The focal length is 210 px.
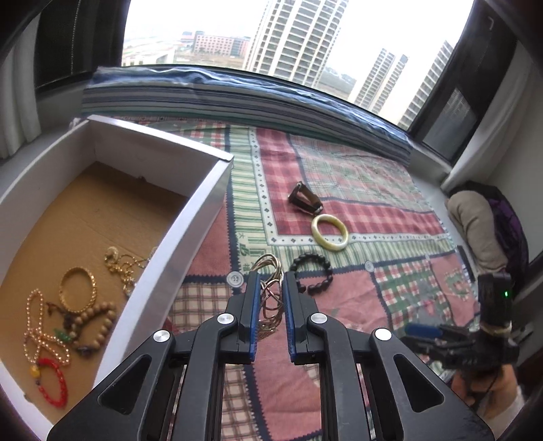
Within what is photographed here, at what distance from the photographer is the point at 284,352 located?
0.222 meters

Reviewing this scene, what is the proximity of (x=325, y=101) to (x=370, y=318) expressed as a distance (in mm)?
574

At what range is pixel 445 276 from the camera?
40.4cm

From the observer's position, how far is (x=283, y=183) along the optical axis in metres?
0.416

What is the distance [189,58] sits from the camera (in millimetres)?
468

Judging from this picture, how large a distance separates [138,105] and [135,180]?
27.0 cm

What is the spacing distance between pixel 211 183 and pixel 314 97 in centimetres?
48.2

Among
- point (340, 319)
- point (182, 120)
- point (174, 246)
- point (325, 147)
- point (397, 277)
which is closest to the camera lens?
point (174, 246)

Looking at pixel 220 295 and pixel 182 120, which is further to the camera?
pixel 182 120

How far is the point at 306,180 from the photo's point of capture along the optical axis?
0.444m

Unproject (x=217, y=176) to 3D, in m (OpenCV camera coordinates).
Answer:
(-0.061, -0.056, 0.234)

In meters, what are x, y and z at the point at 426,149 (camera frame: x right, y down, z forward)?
(0.805, -0.384, 0.799)

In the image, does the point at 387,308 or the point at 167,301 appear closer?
the point at 167,301

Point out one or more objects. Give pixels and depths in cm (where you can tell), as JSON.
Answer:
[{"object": "gold bangle", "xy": [77, 290]}, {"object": "window", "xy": [272, 41]}, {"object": "red bead bracelet", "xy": [56, 383]}, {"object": "gold chain", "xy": [124, 266]}, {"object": "pale jade-coloured bangle", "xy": [330, 232]}, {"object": "dark brown watch", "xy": [305, 200], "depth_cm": 37.5}]

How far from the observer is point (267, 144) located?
0.478m

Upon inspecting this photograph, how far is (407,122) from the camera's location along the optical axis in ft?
2.436

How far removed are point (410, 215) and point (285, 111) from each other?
46.2 centimetres

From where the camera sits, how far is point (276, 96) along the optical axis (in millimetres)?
480
